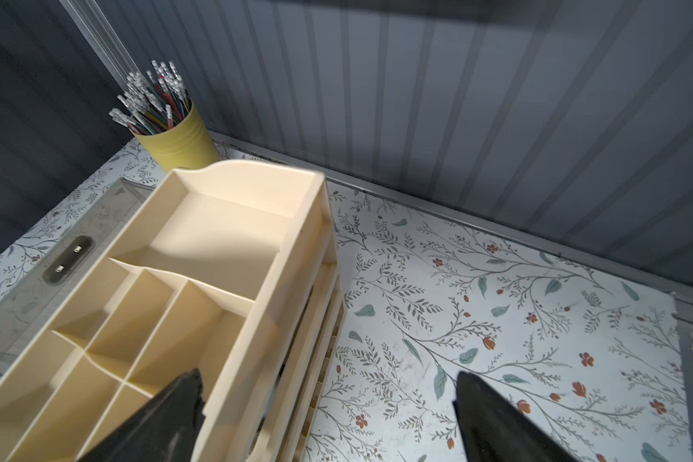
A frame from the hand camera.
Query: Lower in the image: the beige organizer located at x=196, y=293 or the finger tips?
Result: the finger tips
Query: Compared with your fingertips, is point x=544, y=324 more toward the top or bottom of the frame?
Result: top
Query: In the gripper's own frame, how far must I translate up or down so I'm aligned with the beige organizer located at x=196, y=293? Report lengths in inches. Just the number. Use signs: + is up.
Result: -1.5
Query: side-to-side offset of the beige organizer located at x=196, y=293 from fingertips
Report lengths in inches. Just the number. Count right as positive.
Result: -4.0
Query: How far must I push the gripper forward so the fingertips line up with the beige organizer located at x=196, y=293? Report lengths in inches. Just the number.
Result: 3.8
